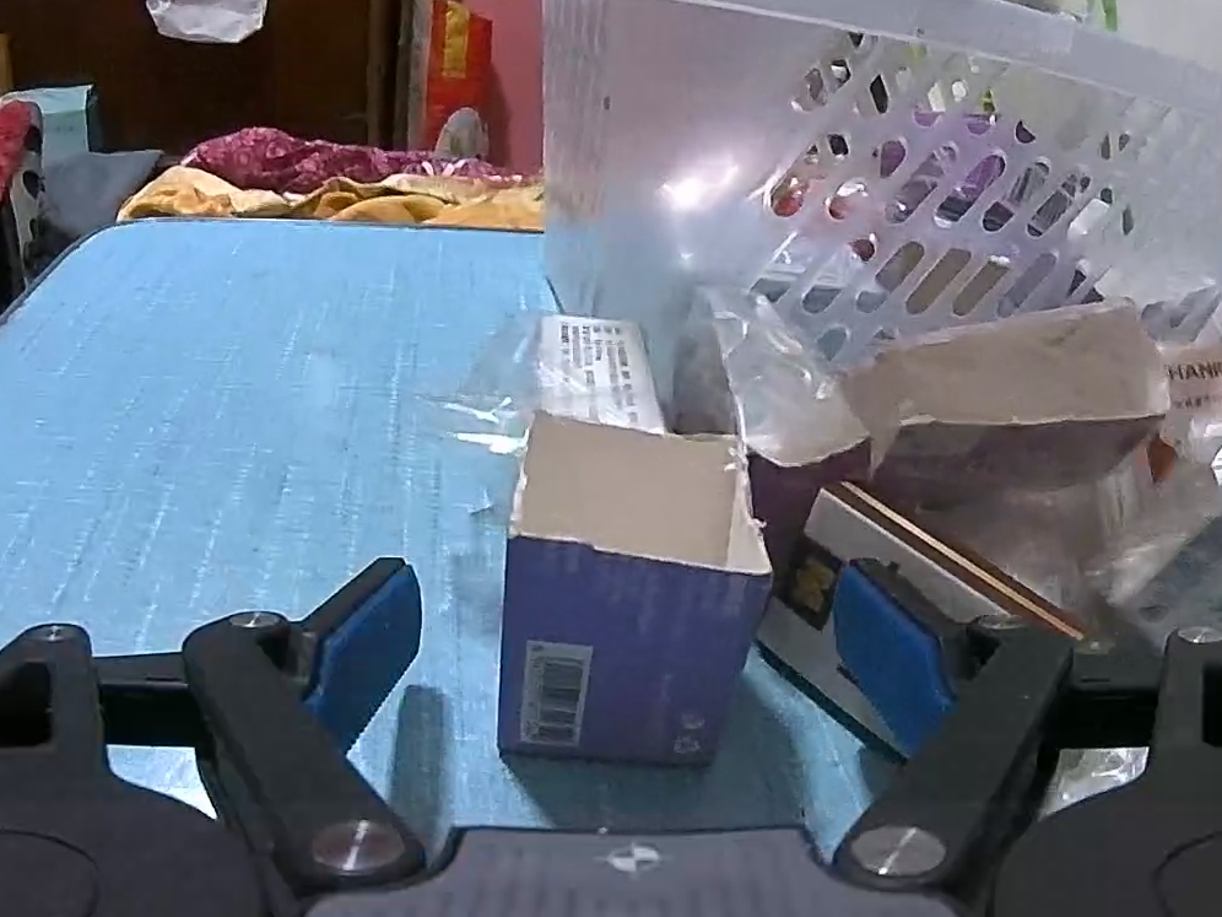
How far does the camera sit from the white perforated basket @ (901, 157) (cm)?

21.7cm.

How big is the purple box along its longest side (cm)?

5.4cm.

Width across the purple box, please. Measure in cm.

3.7cm.

